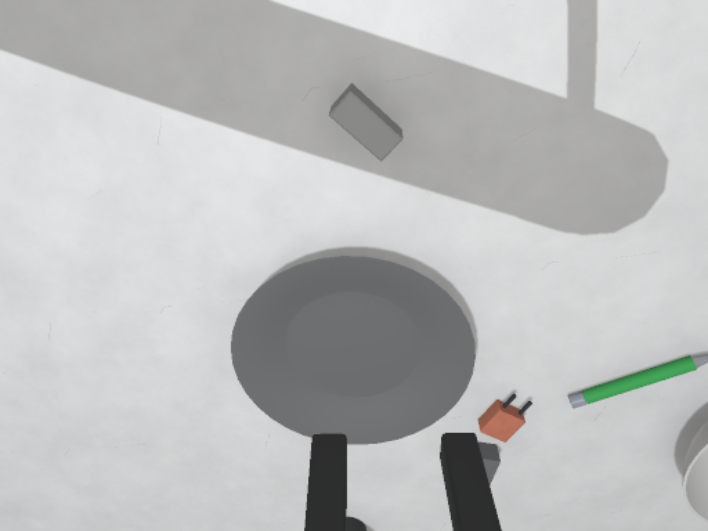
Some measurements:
(1) Could you estimate how far the plug at (x=502, y=419) is from the camera? Report lengths in inches.
Solution: 21.8 inches.
(2) Say the depth of the spot at pixel (x=174, y=429). Report lengths in inches.
Solution: 23.8 inches.
(3) Estimate the camera's range to the plate at (x=353, y=349). Report lengths in inches.
Solution: 20.9 inches.
(4) The plug at (x=502, y=419) from the block at (x=365, y=122), distance? Report lengths in inches.
Solution: 12.9 inches.
(5) Depth estimate for the spot at pixel (x=432, y=291), please. Report lengths in inches.
Solution: 18.7 inches.
(6) I need to know if the spot at pixel (x=674, y=393) is closer than 10 inches to the camera. Yes or no?
Solution: No.
